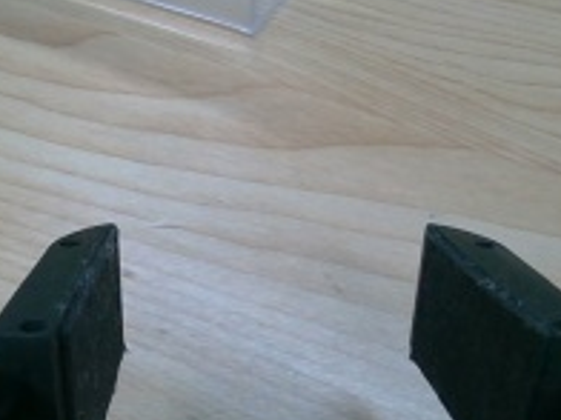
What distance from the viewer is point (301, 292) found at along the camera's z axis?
139 millimetres

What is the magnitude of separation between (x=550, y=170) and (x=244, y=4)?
0.327 ft

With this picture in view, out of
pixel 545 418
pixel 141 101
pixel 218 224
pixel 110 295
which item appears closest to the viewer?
pixel 545 418

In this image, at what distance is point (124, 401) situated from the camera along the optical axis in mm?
121

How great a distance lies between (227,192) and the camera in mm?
154

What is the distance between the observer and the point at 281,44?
0.190 metres

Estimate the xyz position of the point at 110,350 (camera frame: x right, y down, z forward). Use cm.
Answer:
(-2.6, 2.1, 9.2)

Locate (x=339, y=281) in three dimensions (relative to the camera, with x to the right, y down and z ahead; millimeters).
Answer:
(13, 16, 141)

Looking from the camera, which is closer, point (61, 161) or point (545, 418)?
point (545, 418)

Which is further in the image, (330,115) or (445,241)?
(330,115)

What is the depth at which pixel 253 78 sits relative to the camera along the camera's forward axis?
18.0 cm

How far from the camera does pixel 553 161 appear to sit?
0.547 ft

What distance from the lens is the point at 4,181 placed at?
0.153 meters

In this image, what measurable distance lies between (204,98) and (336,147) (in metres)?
0.039

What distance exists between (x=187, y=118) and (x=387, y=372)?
0.085 meters

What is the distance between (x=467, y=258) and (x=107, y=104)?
115 millimetres

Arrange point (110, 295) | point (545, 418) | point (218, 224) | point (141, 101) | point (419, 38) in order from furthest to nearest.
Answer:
point (419, 38)
point (141, 101)
point (218, 224)
point (110, 295)
point (545, 418)

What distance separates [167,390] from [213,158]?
0.063 meters

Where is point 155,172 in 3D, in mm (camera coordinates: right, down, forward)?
(-32, -9, 157)

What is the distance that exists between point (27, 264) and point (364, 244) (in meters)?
0.079

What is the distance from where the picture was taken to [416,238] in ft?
0.490

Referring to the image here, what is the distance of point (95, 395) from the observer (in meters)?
0.081

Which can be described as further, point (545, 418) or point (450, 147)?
point (450, 147)
